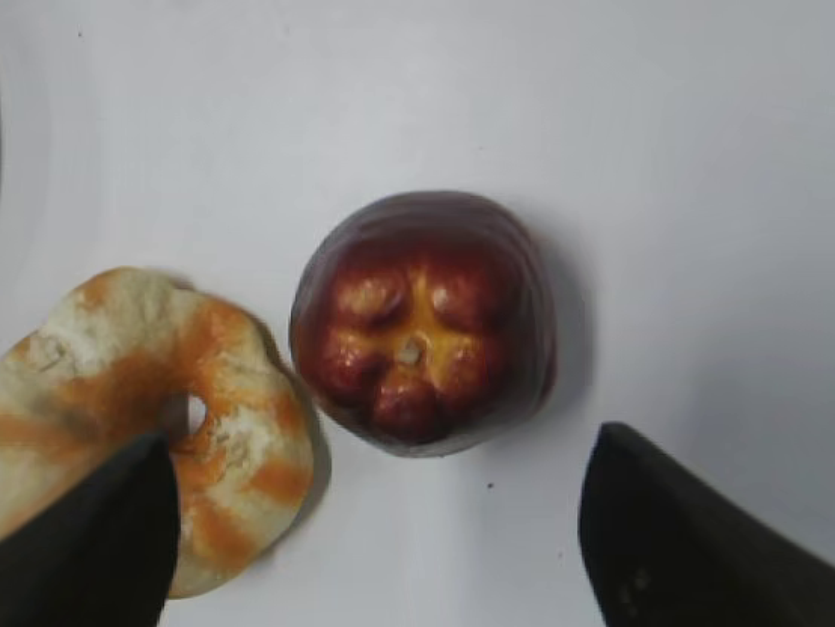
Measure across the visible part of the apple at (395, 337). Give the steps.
True span ≈ 6.1 cm
Endpoints: (307, 382), (540, 265)
Span in the image = √((540 - 307)² + (382 - 265)²) = 261 px
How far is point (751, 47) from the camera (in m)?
0.20
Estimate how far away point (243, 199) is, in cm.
23.9
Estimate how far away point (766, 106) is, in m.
0.20
